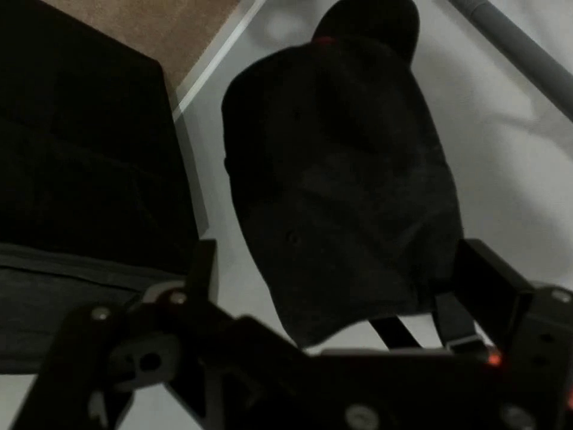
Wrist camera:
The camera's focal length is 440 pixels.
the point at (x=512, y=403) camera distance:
7.4 centimetres
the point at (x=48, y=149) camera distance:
78.2 centimetres
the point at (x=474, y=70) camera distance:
67.0 centimetres
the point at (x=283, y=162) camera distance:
23.3 centimetres
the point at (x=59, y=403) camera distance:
7.8 centimetres
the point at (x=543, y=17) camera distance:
61.6 centimetres
